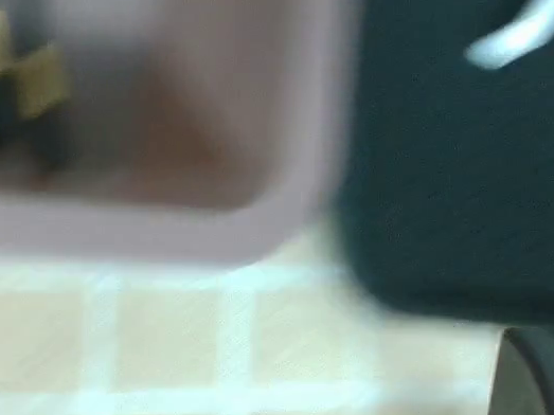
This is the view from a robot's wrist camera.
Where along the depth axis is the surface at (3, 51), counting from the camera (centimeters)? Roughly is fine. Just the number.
32

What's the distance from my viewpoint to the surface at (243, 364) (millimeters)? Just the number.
334

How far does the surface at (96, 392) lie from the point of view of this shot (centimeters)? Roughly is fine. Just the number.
31

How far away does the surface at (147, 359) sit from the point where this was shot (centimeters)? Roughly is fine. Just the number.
32

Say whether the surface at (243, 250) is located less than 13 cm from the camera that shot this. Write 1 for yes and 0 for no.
0

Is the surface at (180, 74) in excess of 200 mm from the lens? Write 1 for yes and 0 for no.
1

